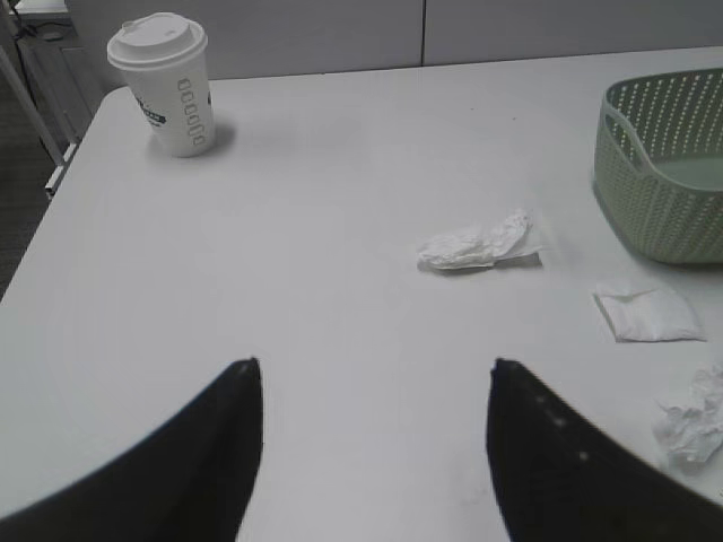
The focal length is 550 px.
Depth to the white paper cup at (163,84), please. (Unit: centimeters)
51.7 cm
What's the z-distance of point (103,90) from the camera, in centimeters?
70.6 cm
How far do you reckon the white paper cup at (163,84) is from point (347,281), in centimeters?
25.6 cm
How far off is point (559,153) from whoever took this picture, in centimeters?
56.7 cm
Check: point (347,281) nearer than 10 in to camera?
no
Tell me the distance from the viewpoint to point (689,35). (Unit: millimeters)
700 mm
